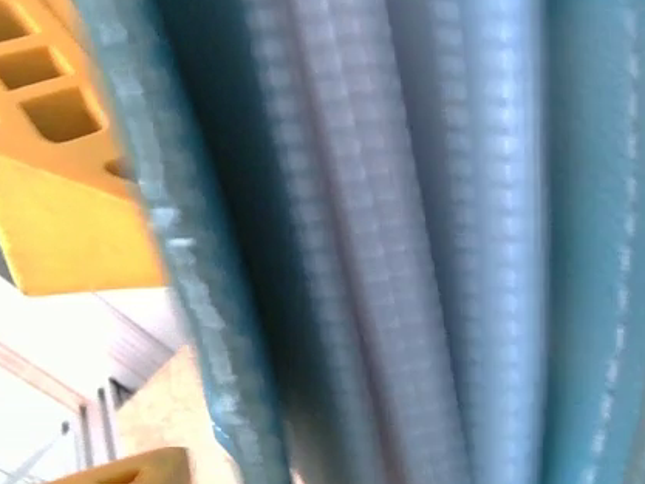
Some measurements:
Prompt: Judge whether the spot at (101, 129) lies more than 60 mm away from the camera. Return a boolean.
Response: true

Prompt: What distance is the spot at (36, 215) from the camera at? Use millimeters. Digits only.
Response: 98

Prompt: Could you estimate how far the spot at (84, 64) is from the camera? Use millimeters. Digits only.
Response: 106

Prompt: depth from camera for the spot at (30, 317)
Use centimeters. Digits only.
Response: 67.6

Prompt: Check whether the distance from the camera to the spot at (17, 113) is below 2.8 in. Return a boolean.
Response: false

